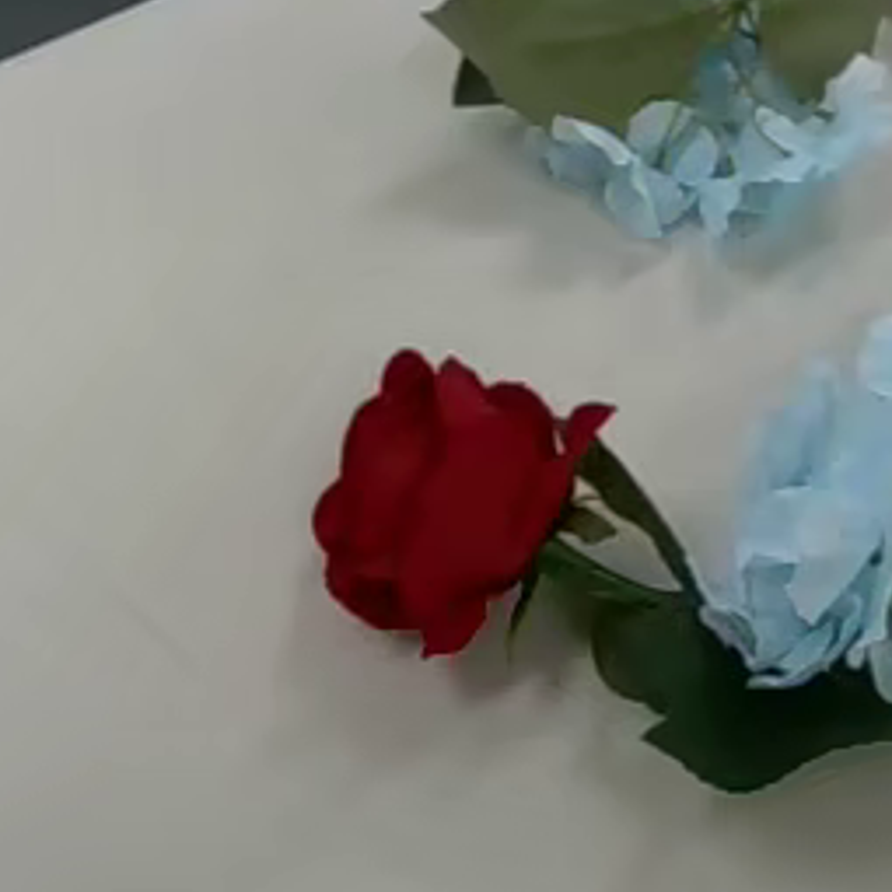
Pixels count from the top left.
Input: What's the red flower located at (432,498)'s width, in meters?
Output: 0.062 m.
